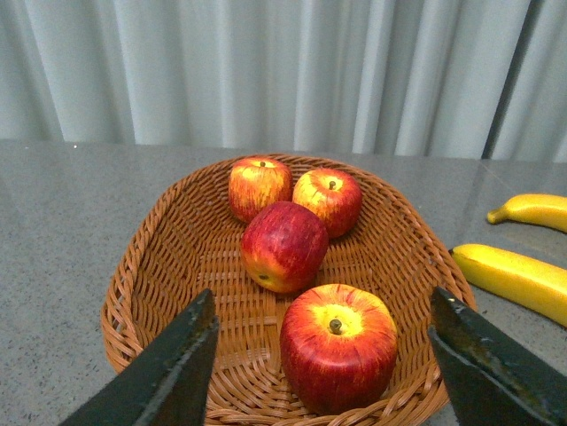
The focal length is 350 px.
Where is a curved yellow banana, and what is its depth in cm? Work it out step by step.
Location: (532, 283)
Edge pixels: (504, 297), (523, 255)
Size in the image = √((523 − 504)² + (297 − 255)²) = 46 px
Physical size ≈ 4.2 cm
Distance = focal length × physical size ÷ size in the image = 350 × 4.2 ÷ 46 = 32.0 cm
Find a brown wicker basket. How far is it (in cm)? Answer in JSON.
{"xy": [182, 252], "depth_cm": 31.8}
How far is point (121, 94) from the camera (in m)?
0.65
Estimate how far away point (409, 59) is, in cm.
59.3
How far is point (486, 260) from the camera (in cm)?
32.2
